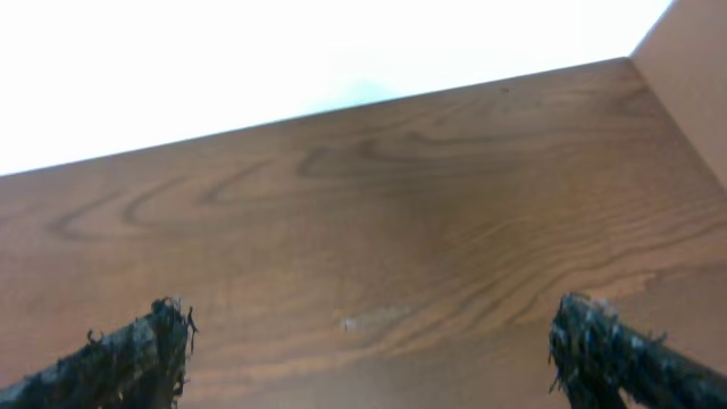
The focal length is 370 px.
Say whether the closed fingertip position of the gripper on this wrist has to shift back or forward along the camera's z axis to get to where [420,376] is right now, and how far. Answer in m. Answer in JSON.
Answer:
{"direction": "forward", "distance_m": 0.312}

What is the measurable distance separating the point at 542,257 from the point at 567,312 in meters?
0.418

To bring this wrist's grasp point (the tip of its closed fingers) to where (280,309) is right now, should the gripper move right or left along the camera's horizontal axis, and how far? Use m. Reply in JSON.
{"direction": "left", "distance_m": 0.095}

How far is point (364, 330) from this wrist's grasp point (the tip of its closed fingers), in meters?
0.352

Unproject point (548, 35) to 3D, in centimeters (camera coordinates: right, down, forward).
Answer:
(26.9, -23.9, 52.4)

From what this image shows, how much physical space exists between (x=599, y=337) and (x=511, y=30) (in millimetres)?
522

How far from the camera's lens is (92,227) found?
0.485 meters

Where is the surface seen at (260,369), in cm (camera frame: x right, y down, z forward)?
(-11.1, 18.7, 41.1)

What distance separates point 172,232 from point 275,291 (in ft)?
0.534

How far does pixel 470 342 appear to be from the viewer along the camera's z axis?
42.1 centimetres

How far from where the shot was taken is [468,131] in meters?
0.545

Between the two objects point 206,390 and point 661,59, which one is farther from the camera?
point 661,59

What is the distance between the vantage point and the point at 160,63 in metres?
0.410

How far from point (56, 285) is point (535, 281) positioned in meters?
0.592

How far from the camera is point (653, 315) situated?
16.99 inches

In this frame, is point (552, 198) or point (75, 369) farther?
point (552, 198)

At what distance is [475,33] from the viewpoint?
490mm

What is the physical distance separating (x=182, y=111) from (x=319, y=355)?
353 millimetres

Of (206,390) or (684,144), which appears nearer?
(206,390)

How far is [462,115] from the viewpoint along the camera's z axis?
0.557 meters

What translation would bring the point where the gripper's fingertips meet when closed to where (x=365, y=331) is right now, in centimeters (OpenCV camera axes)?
(0.6, 11.4, 33.3)

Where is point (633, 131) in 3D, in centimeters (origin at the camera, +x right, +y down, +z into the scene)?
(40.6, -10.6, 54.3)

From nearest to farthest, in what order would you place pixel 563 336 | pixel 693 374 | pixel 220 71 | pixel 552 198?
1. pixel 693 374
2. pixel 563 336
3. pixel 220 71
4. pixel 552 198

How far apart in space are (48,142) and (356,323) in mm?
461

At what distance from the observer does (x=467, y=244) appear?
1.547 feet

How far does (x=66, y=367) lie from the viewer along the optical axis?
0.207ft

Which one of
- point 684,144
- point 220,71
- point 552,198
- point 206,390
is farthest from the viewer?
point 684,144
